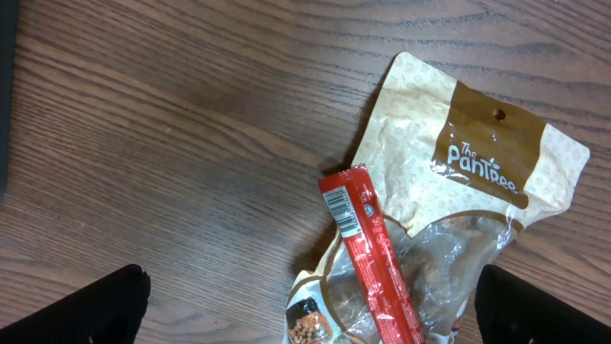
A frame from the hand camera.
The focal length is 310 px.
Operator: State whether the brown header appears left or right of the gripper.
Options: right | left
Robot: right
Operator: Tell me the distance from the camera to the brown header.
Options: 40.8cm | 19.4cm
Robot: 19.4cm
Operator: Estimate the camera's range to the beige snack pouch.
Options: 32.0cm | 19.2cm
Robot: 19.2cm
